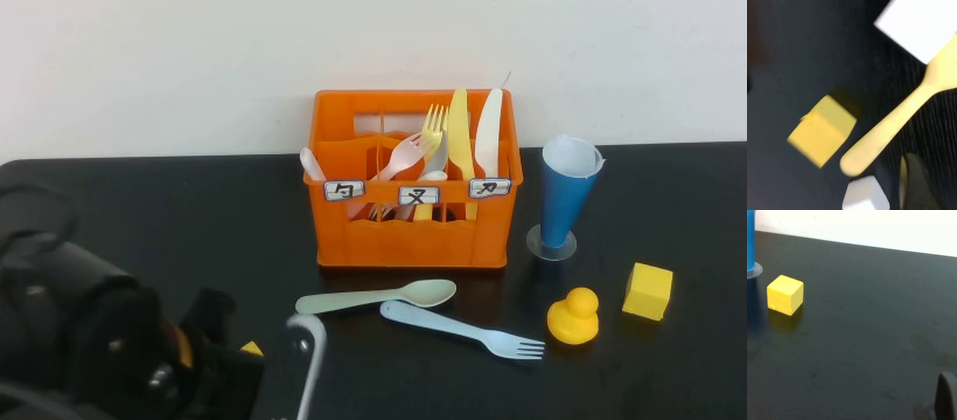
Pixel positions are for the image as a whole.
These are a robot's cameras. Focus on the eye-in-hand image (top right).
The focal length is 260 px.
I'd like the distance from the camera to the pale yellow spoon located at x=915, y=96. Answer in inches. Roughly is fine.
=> 8
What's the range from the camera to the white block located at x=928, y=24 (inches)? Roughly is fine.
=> 7
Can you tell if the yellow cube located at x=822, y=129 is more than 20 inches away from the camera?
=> No
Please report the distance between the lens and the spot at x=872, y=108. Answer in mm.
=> 227
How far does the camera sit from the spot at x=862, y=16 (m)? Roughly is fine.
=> 0.21
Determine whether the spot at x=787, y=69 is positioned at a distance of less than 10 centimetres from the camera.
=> No
